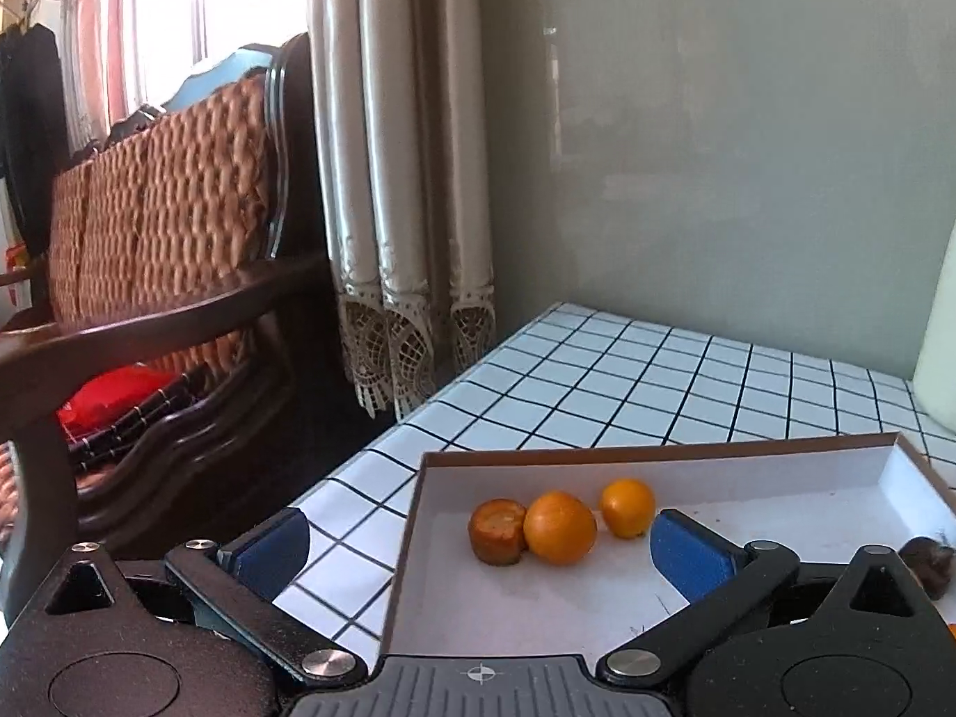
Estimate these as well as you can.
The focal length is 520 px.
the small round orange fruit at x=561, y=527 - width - 4 centimeters
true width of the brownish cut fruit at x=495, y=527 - 3 centimeters
